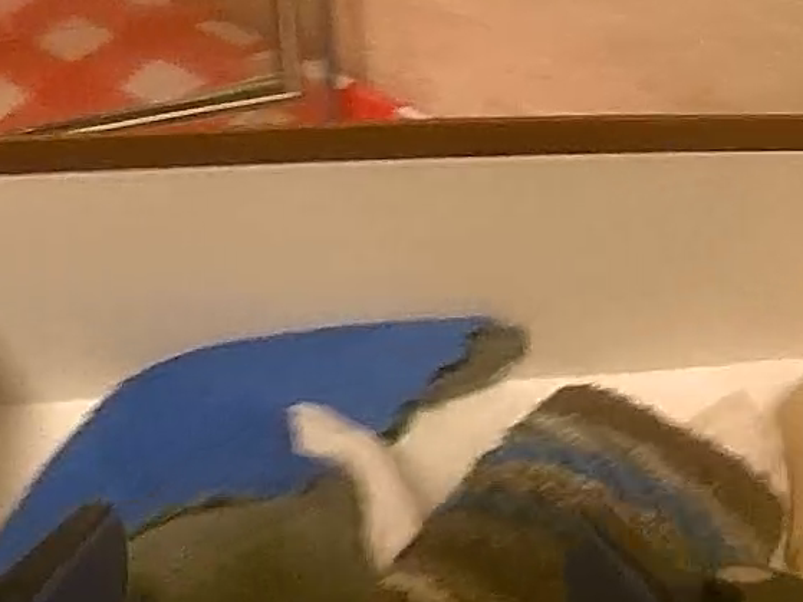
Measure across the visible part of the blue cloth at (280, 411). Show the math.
Real size ≈ 15.7 cm
Opposite edges: (33, 478), (520, 347)
Size in the image = √((520 − 33)² + (478 − 347)²) = 504 px
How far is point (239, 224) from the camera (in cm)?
29.5
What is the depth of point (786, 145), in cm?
29.3
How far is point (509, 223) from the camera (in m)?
0.305
